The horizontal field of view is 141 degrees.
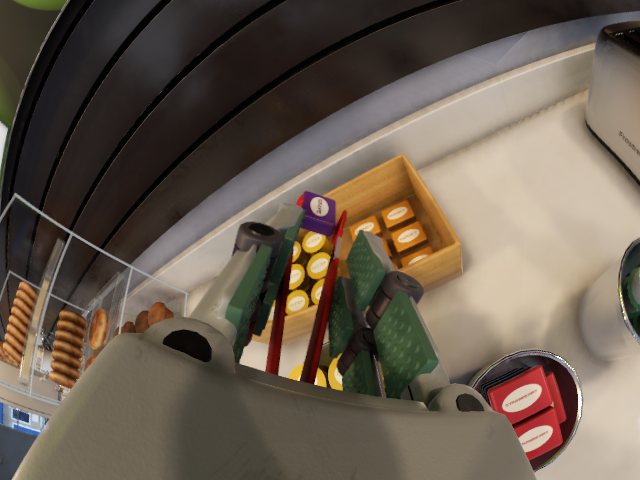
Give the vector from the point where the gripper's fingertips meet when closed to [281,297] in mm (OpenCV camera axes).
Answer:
(-17, 11, -1)

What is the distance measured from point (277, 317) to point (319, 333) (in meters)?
0.021

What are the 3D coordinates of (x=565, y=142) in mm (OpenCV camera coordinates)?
(414, -165, 278)

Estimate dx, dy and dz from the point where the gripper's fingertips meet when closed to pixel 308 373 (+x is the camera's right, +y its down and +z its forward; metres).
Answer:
(-0.003, 0.039, -0.028)

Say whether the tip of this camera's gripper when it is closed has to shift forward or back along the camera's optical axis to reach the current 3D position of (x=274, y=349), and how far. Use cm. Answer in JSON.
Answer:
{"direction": "back", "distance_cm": 2.5}

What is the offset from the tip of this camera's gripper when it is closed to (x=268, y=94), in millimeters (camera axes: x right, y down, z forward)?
(-60, -193, 149)

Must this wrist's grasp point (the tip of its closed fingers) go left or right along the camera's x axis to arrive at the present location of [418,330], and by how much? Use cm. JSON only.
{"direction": "right", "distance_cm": 2.9}

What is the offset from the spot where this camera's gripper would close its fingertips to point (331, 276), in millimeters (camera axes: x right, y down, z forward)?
(9, 4, 25)

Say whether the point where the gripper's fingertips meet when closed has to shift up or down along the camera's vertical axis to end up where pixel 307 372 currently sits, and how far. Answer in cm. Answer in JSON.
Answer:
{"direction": "down", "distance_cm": 3.9}

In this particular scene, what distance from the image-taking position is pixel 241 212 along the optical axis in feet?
1.447

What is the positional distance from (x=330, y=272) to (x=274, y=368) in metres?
0.074

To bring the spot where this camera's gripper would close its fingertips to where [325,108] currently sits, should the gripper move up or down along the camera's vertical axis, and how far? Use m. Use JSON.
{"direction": "up", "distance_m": 0.187}

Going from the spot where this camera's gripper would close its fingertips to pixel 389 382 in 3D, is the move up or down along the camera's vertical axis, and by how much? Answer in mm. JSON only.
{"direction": "down", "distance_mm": 24}

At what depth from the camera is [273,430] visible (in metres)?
0.026

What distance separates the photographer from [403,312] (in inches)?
2.99

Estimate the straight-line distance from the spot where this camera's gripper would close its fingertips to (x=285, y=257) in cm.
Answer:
3.7

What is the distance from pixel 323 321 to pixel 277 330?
24 mm

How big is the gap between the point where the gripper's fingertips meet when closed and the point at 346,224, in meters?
0.301

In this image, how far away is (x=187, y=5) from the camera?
16.7cm

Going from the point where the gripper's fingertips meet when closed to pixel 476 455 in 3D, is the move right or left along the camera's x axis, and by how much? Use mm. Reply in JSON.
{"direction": "right", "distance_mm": 28}
